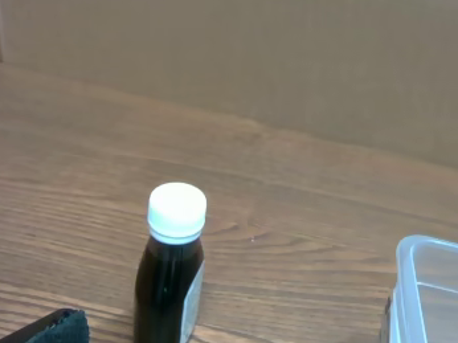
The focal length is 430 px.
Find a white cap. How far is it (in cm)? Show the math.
Pixel: (176, 200)
Opposite edges: (176, 183), (176, 244)
Size in the image = 244 - 183 = 61 px
Physical size ≈ 3.3 cm
Depth = focal length · physical size / size in the image = 430 · 3.3 / 61 = 23.3 cm
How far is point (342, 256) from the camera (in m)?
0.394
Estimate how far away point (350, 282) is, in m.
0.364
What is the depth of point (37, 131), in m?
0.464
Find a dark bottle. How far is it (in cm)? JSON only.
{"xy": [171, 273], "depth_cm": 22.8}
